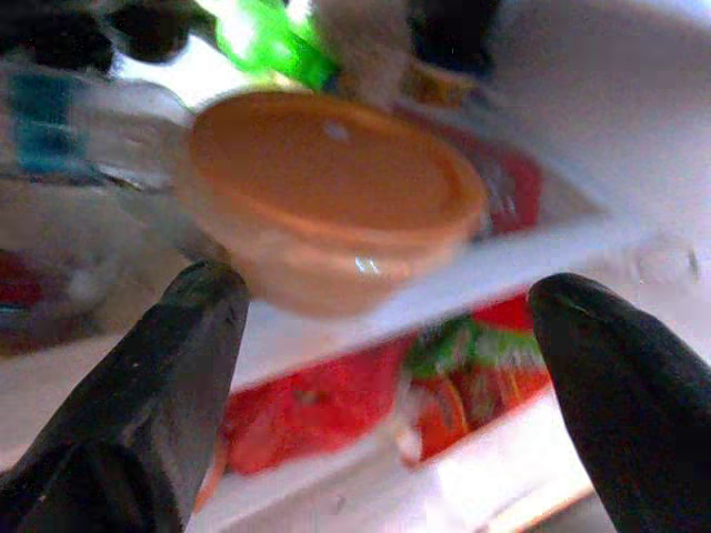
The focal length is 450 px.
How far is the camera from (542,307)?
0.315ft

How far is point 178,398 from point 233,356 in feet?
0.09

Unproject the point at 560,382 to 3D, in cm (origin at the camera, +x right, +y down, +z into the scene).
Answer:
(4.0, 2.3, 9.0)

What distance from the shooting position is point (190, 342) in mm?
67

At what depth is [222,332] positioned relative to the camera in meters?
0.08

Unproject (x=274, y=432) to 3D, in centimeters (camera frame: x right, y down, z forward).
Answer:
(-6.6, 13.2, 35.5)

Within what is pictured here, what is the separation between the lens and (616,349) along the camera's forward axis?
7.2cm

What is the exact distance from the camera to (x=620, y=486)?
0.236 feet

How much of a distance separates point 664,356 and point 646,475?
0.02 metres

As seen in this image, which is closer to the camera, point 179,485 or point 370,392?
point 179,485

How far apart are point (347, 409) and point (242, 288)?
0.28 metres

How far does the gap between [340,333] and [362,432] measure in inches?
8.44

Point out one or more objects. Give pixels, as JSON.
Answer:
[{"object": "tub", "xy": [333, 190]}]

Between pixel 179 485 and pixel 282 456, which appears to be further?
pixel 282 456

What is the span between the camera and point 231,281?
0.09m

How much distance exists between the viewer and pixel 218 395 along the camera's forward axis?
0.08m

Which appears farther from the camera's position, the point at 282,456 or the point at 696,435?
the point at 282,456

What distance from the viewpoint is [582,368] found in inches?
3.20
